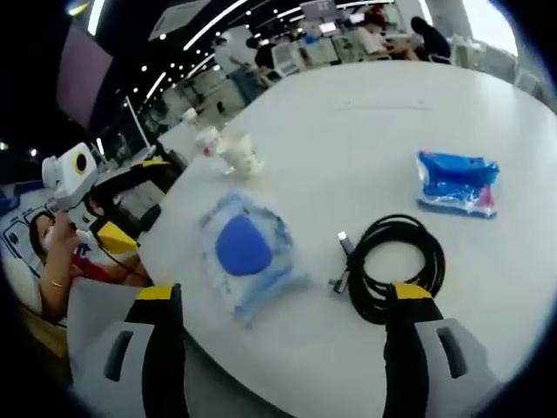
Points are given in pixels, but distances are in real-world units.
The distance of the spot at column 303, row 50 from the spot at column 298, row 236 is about 4686 mm.
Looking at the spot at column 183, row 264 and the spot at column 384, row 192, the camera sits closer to the spot at column 384, row 192.
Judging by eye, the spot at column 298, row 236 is 236 mm from the camera.
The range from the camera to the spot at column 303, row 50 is 3162 mm.
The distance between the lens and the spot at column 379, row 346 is 117 mm.
